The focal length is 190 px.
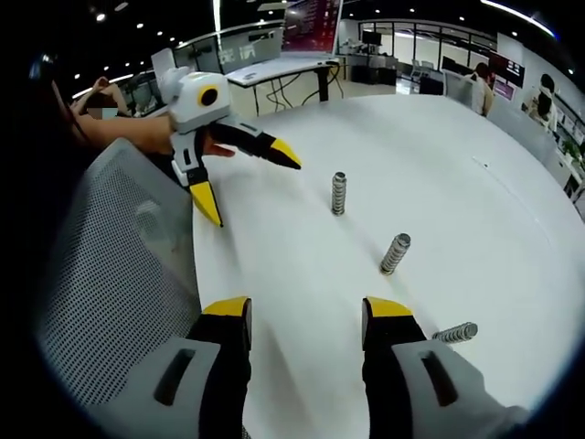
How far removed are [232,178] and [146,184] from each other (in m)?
0.151

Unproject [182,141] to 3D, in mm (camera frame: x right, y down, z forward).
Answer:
(-139, -88, 187)

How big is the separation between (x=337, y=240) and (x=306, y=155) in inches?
7.28

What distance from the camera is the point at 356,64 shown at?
359.2 centimetres

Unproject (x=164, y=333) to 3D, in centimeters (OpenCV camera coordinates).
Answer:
(-14.3, 12.4, 13.8)

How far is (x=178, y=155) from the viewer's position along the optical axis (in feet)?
0.585

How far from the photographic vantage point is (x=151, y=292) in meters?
0.156

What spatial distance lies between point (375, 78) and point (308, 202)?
17.559 feet

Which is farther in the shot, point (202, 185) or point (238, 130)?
point (238, 130)

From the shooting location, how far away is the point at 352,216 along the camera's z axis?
0.237 m

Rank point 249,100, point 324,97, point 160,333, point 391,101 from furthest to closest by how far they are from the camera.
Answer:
point 249,100 → point 324,97 → point 391,101 → point 160,333

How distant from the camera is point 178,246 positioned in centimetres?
24.3

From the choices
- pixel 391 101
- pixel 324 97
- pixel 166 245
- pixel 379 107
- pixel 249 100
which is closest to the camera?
pixel 166 245

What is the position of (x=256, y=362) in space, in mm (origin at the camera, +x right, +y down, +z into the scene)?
(-40, 134, 136)

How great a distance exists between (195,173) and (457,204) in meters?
0.356

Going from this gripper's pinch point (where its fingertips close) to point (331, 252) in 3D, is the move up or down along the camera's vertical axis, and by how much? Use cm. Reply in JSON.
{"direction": "up", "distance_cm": 2.1}

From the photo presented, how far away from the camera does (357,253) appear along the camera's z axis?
0.202 metres

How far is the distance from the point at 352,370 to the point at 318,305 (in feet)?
0.241

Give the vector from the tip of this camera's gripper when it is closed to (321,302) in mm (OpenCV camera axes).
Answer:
(17, 21, 47)

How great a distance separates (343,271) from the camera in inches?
7.51

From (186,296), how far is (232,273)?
0.080 meters

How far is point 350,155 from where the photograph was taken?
0.327 meters

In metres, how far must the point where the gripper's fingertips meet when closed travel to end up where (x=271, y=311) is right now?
0.063

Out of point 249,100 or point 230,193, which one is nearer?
point 230,193

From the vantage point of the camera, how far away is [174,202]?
267 millimetres

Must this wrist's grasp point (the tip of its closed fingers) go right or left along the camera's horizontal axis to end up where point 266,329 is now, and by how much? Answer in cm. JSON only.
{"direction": "left", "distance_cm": 3.5}

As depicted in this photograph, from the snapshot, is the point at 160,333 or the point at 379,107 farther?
the point at 379,107
